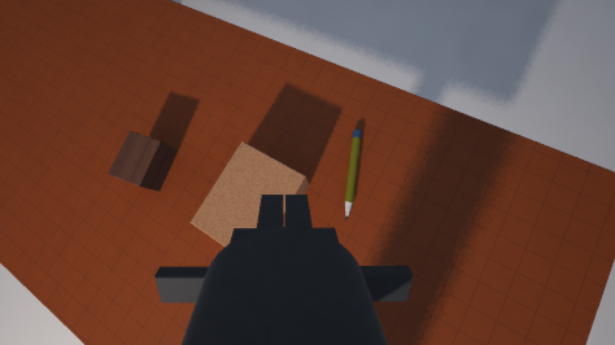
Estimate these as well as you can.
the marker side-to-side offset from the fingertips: right: 94mm
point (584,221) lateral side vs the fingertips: right
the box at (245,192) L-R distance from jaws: left: 48mm
